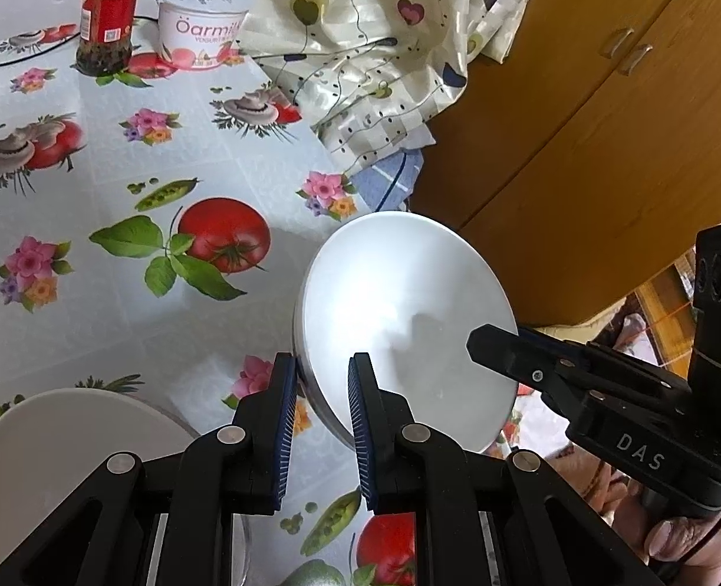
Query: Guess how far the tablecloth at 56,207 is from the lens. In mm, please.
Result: 186 mm
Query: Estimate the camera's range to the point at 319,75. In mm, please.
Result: 475 mm
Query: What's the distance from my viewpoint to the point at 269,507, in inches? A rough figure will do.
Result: 3 in
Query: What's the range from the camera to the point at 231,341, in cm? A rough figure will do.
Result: 21 cm
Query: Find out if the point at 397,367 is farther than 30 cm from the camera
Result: no
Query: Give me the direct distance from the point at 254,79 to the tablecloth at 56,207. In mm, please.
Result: 269 mm
